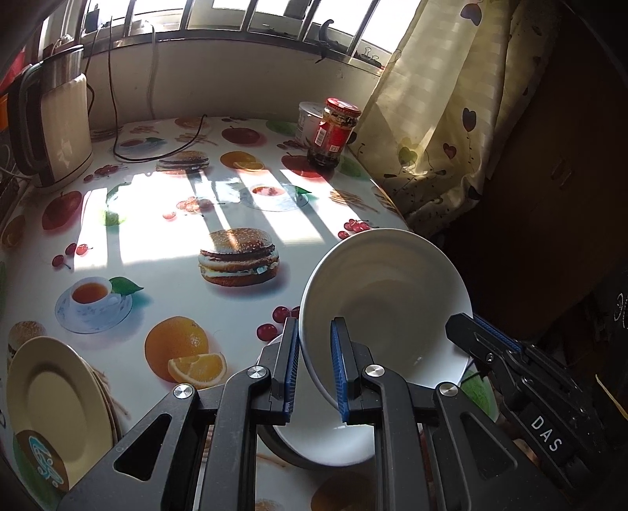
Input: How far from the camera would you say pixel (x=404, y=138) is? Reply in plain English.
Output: The camera sees pixel (x=404, y=138) at a depth of 0.502 m.
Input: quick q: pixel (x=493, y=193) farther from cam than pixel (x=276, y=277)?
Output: Yes.
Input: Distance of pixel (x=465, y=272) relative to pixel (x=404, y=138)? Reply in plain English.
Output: Pixel (x=404, y=138) and pixel (x=465, y=272) are 0.665 m apart.
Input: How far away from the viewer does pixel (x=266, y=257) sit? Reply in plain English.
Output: In this image, the depth of pixel (x=266, y=257) is roughly 0.281 m.
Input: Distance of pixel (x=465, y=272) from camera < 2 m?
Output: Yes.
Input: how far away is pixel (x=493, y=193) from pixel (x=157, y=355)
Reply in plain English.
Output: The Euclidean distance from pixel (x=157, y=355) to pixel (x=493, y=193) measures 1.106 m.
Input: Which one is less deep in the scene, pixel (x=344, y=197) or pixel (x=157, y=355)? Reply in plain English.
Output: Checking pixel (x=344, y=197) against pixel (x=157, y=355), the one with less depth is pixel (x=157, y=355).
